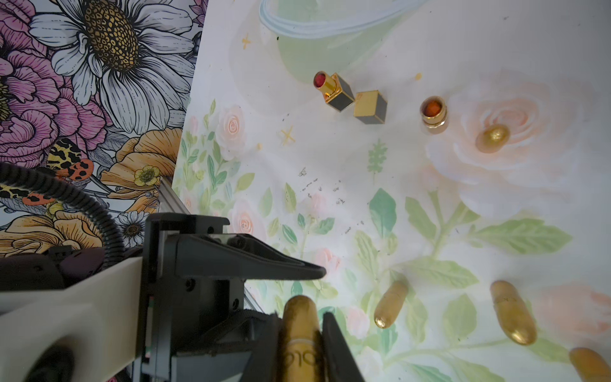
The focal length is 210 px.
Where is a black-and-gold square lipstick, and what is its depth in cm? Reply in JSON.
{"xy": [332, 85], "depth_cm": 22.9}
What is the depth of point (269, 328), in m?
0.08
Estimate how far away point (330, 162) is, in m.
0.29
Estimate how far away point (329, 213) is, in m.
0.29
